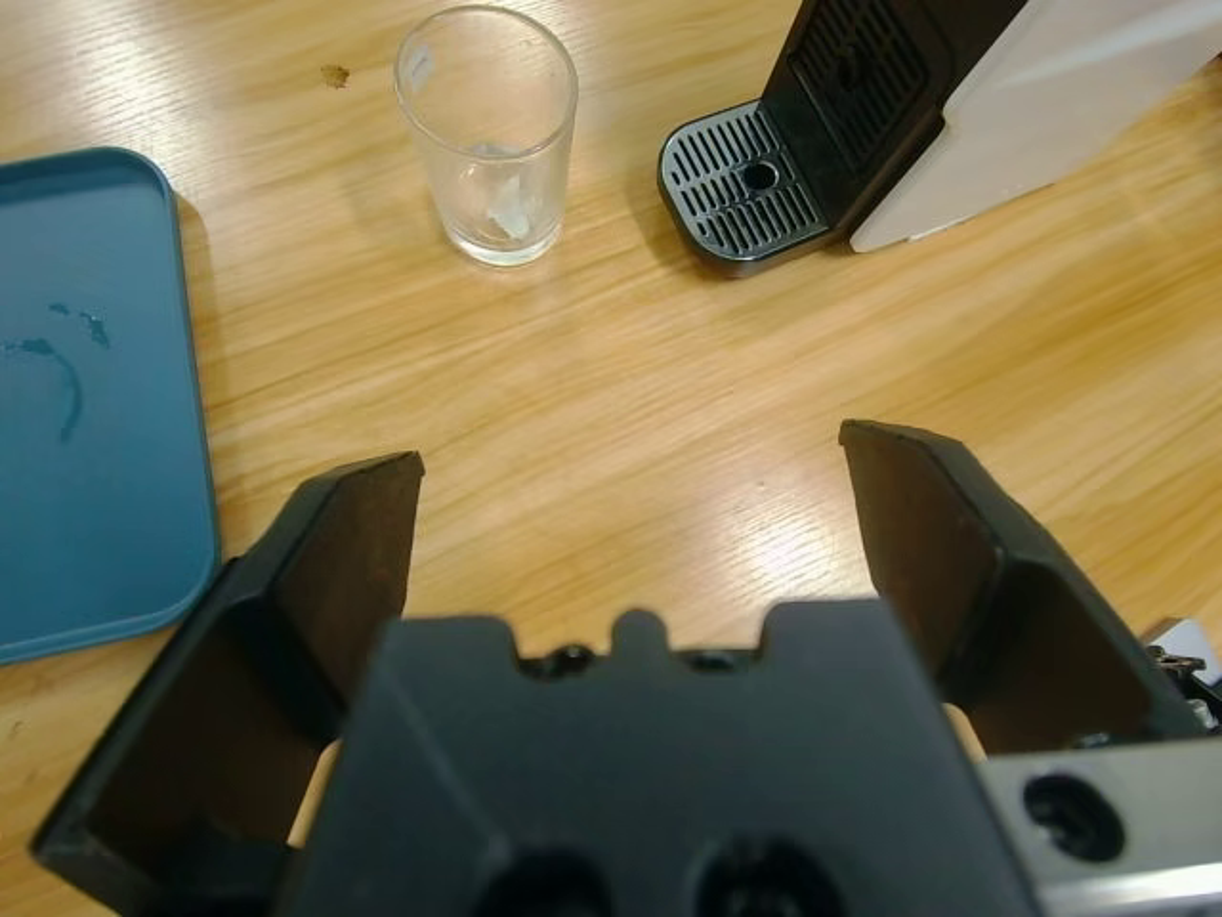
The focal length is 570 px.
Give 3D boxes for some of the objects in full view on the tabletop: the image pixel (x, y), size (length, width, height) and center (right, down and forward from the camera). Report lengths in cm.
1. clear drinking glass: [487, 94], [8.5, 7.0, 8.3], [-5.5, -14.7, 27.8] cm

